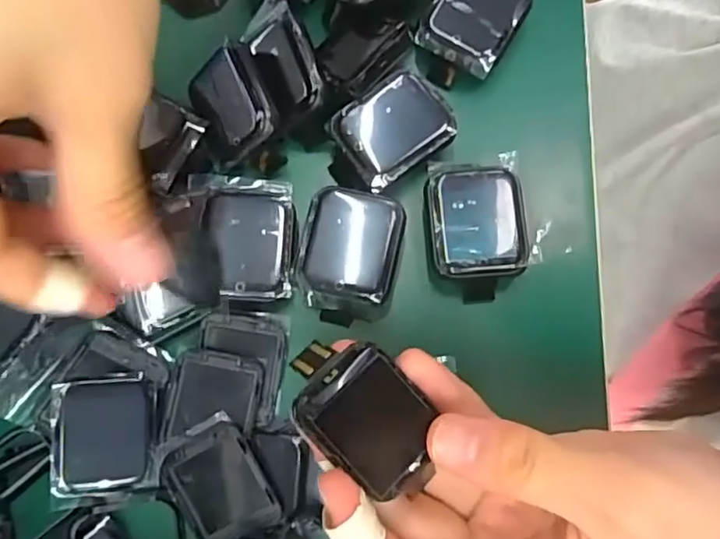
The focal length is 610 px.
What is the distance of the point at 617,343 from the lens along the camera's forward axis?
1.286ft

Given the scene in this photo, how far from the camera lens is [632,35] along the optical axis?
1.304ft

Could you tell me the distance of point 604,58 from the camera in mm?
393

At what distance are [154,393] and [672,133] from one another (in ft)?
1.08

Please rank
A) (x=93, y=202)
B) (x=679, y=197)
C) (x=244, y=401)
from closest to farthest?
(x=93, y=202) → (x=244, y=401) → (x=679, y=197)

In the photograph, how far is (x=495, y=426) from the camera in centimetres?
17.3

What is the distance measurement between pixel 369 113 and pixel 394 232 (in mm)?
48

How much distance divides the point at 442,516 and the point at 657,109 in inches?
12.83

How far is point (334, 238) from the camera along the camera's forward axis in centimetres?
22.6

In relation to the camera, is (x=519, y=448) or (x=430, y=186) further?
(x=430, y=186)

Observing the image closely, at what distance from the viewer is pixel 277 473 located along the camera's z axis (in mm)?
220

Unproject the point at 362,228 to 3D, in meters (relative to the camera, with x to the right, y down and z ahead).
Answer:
(0.001, -0.015, 0.227)

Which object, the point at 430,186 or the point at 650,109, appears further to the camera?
the point at 650,109

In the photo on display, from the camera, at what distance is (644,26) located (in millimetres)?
398

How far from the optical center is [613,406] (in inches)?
14.71

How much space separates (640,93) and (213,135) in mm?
293

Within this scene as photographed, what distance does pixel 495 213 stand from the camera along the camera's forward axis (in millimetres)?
227

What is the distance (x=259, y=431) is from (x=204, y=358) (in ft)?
0.11

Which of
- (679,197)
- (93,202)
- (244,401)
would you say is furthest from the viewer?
(679,197)

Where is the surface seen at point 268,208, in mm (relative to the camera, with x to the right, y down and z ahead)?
(-35, -23, 230)

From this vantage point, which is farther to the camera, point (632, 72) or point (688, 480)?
point (632, 72)

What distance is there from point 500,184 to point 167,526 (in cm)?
17.5

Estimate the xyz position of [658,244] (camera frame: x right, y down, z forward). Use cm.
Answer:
(19.0, -1.6, 38.7)
